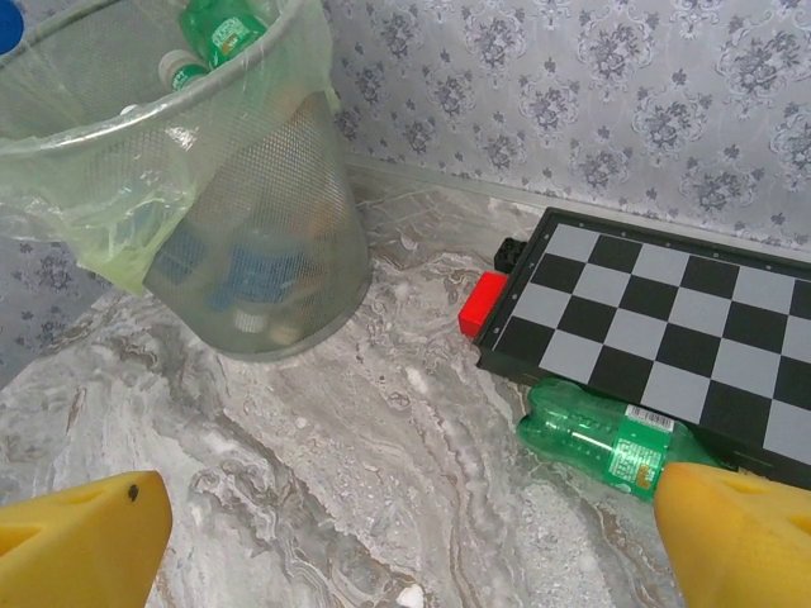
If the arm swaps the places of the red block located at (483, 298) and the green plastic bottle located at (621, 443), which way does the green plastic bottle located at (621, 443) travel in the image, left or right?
left
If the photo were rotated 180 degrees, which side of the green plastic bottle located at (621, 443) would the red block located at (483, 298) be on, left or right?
right
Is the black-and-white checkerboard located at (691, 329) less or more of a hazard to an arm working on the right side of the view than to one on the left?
more
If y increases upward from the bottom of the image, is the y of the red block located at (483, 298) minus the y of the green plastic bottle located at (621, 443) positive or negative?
positive
